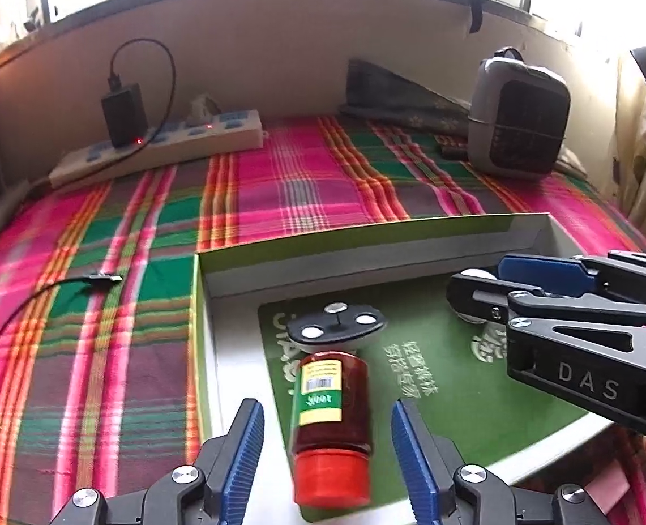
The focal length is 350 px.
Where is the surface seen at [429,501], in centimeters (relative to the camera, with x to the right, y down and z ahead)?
(2.5, 5.4, 6.4)

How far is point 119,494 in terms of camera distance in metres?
0.108

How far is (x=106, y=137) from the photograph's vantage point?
39.8 centimetres

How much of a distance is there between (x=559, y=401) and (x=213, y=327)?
0.193 meters

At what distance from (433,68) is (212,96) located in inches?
11.97

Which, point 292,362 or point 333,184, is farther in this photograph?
point 333,184

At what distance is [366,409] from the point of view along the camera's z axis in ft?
0.390

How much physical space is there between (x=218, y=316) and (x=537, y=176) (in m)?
0.360

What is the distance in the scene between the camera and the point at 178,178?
31.5 centimetres

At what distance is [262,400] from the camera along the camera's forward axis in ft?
0.482

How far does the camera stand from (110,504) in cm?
5.9

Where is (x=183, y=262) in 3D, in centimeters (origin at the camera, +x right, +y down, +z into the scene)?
(-9.2, -0.2, 21.9)

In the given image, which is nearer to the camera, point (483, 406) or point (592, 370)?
point (592, 370)

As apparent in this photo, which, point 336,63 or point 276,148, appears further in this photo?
point 336,63

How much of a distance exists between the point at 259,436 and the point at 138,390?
85 millimetres

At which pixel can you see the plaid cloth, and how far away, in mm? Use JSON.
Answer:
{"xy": [100, 248], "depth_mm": 234}

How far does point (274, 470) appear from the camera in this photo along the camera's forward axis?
0.122 meters

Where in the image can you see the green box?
(207, 295)

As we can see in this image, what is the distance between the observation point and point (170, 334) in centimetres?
17.5
